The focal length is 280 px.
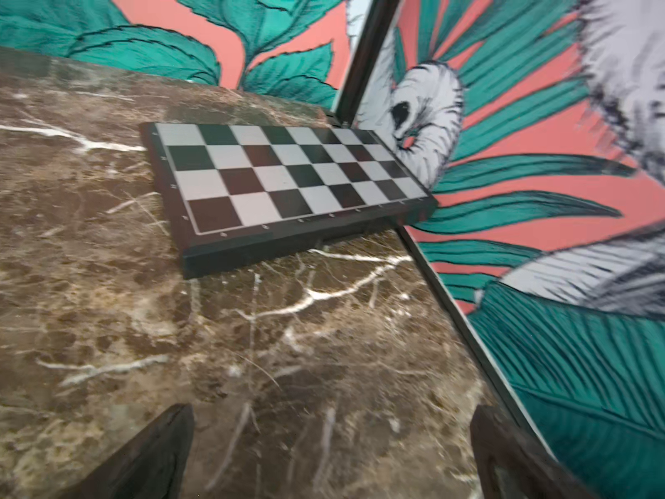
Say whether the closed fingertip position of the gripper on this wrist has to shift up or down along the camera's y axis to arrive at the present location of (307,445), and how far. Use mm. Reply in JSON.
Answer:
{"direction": "down", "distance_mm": 56}

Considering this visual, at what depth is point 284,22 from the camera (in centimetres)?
40.4

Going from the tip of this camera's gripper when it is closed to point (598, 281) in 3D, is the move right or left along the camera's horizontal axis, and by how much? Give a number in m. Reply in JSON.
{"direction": "right", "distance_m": 0.224}

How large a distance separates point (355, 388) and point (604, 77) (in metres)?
0.298

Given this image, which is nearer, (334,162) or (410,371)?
(410,371)

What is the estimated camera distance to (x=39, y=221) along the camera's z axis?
0.626ft

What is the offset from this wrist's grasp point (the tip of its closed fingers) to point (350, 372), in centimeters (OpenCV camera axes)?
(1.4, 3.1, 10.8)

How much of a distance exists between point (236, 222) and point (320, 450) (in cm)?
15.4

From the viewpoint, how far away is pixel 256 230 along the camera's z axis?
0.214 meters

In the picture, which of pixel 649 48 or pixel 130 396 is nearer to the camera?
pixel 130 396

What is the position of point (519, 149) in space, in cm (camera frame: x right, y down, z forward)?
(18.7, -9.3, 28.5)

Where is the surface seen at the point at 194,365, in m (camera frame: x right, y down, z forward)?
(-0.085, 0.067, 0.170)

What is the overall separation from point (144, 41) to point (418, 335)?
1.519ft

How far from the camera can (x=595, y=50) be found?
0.231 meters

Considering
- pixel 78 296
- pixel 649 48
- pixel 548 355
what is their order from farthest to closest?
pixel 548 355
pixel 649 48
pixel 78 296

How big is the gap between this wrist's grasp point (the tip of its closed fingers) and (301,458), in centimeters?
9.1

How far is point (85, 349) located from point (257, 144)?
0.208 m

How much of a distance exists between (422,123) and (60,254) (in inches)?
15.85

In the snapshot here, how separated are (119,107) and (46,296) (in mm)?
212

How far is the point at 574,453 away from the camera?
25.9 cm

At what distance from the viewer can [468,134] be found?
332mm

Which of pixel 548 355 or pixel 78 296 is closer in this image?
pixel 78 296

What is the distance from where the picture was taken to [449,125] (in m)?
0.354

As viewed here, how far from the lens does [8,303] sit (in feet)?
0.513

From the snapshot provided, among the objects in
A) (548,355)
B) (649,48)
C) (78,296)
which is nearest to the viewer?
(78,296)

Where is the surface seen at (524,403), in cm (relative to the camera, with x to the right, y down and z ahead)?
(20.3, 15.2, 29.4)

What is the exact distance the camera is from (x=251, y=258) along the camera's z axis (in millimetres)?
223
